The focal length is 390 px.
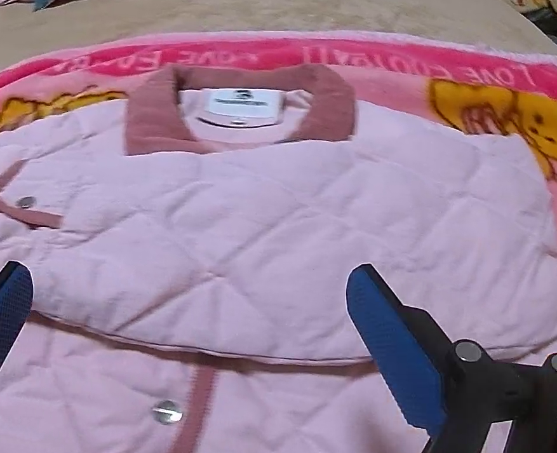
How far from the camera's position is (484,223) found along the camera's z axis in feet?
0.780

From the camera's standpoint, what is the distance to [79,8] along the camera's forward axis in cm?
85.9

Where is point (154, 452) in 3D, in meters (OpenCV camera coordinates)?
(-0.055, 0.119, 0.170)

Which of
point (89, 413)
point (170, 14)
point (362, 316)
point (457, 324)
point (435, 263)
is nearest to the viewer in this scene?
point (362, 316)

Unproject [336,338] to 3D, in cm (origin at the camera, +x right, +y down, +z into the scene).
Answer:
(3.1, 5.7, 19.3)

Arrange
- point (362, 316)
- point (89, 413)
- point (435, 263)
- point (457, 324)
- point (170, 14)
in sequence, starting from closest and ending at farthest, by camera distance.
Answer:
point (362, 316) → point (89, 413) → point (457, 324) → point (435, 263) → point (170, 14)

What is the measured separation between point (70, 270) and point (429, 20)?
78.5cm

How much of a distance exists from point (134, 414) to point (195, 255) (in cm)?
9.9

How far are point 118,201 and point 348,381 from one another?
0.628 ft

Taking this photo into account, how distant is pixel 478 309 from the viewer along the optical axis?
0.205m

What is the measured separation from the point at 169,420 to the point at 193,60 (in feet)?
1.588

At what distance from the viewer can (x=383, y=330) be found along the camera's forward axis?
9.8 centimetres

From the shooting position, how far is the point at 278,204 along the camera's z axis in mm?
252

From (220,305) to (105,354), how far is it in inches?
3.09

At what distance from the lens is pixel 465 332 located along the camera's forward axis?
0.199 meters

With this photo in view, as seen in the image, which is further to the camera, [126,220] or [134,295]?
[126,220]

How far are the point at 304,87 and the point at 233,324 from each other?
0.301 m

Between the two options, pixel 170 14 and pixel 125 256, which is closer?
pixel 125 256

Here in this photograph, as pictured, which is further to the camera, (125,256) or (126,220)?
(126,220)

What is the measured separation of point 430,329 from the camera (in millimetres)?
87

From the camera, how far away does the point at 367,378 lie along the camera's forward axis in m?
0.201

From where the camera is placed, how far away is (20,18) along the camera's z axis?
87.6 cm

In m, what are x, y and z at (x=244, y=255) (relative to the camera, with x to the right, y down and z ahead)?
(-0.019, 0.017, 0.221)
